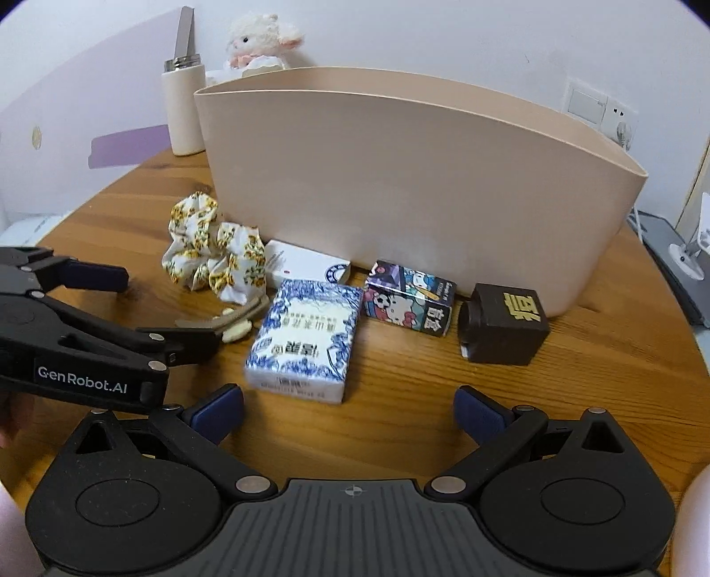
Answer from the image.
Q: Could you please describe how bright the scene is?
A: The scene is well lit, with the tabletop and the items on it clearly visible.
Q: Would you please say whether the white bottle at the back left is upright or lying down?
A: Standing upright
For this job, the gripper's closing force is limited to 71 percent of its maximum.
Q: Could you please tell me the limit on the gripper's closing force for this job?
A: 71 percent of maximum
Q: What is the direct line distance between the tall beige bin near (399, 187) and the wall socket near (598, 111)?
A: 60.5 centimetres
Q: The cartoon box near (408, 294) length?
A: 4.9 centimetres
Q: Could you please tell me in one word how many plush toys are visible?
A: One
Q: Give me the width of the cartoon box near (408, 294), please.
A: 3.3 centimetres
